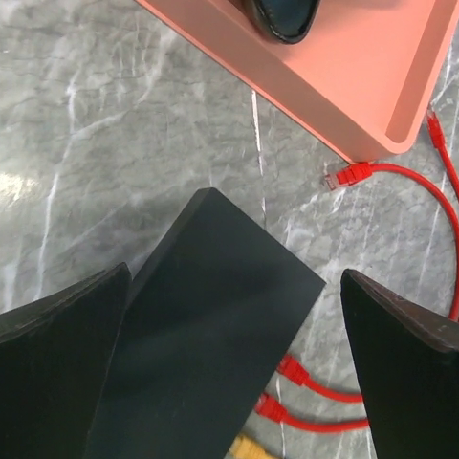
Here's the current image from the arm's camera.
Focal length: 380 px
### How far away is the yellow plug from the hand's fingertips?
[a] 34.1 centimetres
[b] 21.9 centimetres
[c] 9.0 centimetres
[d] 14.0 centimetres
d

